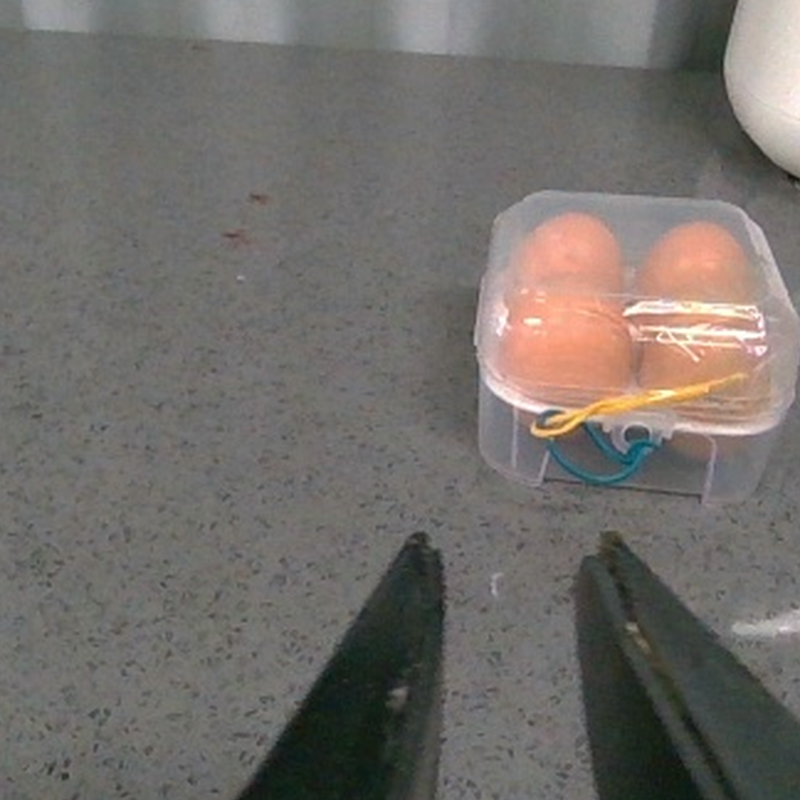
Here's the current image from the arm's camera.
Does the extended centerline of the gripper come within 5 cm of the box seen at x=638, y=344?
No.
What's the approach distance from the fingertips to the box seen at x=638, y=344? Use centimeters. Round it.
19
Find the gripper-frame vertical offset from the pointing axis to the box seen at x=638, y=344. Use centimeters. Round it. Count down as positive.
8
